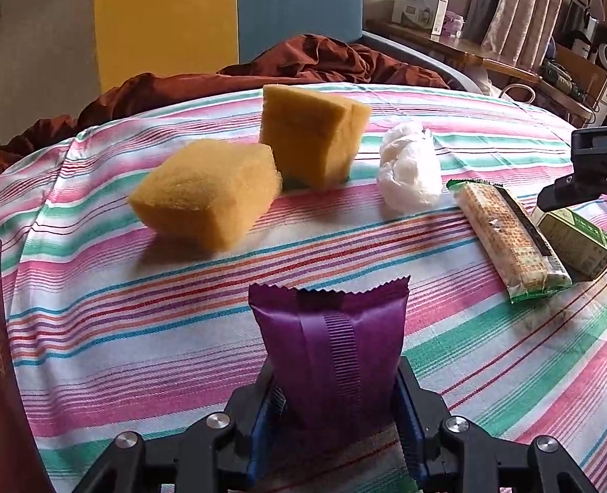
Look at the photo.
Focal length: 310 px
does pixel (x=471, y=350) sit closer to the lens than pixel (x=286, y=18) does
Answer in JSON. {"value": true}
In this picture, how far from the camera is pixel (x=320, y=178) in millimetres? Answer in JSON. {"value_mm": 196}
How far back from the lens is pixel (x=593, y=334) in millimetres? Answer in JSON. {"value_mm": 130}
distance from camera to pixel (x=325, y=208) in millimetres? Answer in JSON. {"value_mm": 193}
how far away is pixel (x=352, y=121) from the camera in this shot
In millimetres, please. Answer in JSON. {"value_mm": 181}
